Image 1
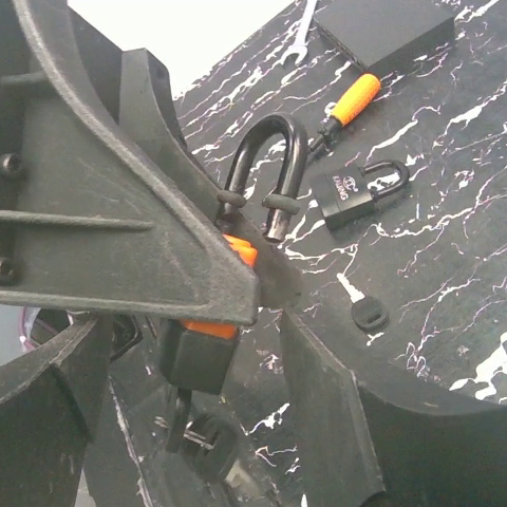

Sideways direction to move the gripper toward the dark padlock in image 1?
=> right
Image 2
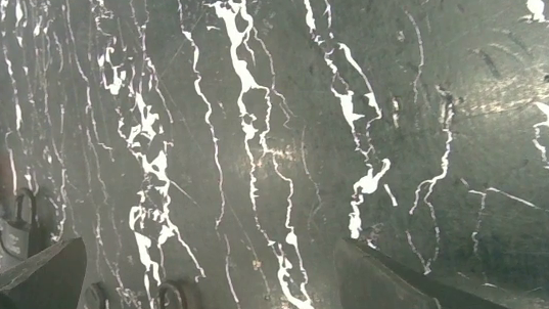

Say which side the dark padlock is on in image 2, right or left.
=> left
